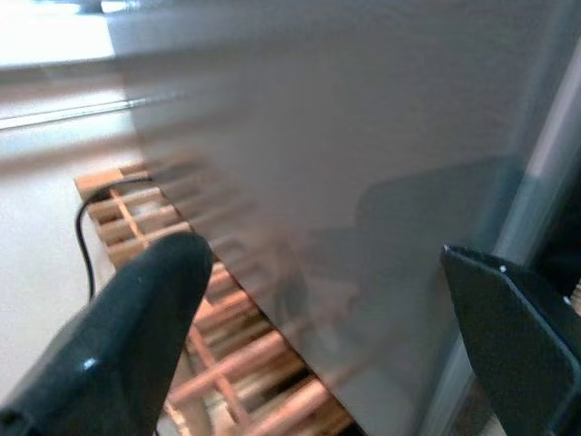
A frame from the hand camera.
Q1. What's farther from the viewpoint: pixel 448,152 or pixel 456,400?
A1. pixel 456,400

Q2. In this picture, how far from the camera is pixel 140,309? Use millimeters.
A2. about 64 mm

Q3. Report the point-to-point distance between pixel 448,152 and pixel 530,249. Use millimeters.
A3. about 32 mm

